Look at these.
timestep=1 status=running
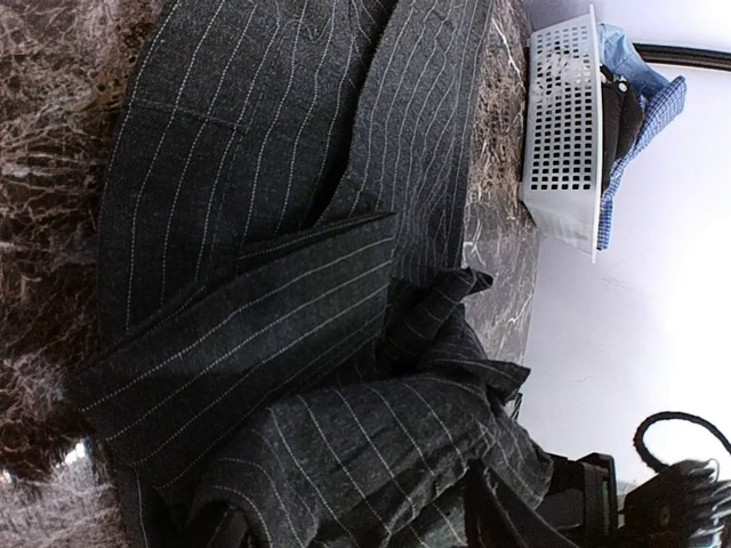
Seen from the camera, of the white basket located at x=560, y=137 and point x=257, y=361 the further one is the white basket located at x=560, y=137.
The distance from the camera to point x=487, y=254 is 0.37m.
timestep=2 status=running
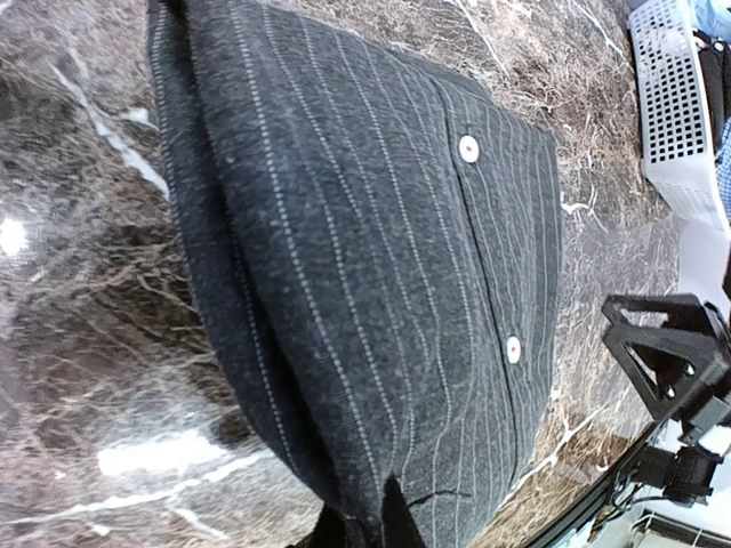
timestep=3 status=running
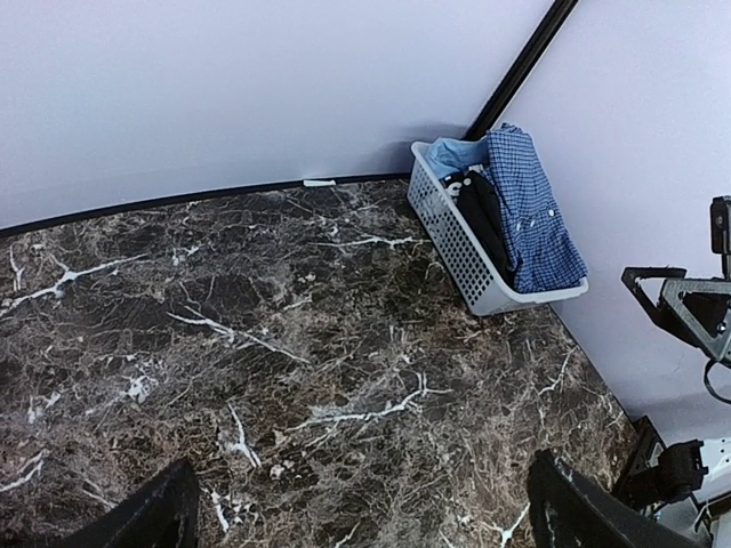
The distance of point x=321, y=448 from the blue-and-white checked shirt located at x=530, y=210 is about 0.49m.
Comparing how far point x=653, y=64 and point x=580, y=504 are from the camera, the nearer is point x=580, y=504.
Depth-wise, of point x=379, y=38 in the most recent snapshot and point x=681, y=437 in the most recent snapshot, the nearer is point x=379, y=38 in the most recent snapshot.
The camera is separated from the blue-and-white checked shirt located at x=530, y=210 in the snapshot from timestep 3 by 0.60m.
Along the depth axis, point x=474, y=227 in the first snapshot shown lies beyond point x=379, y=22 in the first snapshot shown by 0.19m.
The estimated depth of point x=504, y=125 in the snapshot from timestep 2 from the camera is 0.20m.
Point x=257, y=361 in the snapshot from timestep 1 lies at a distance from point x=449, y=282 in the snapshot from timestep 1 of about 0.13m.
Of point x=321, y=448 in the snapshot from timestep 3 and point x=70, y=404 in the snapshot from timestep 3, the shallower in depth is point x=70, y=404 in the snapshot from timestep 3.
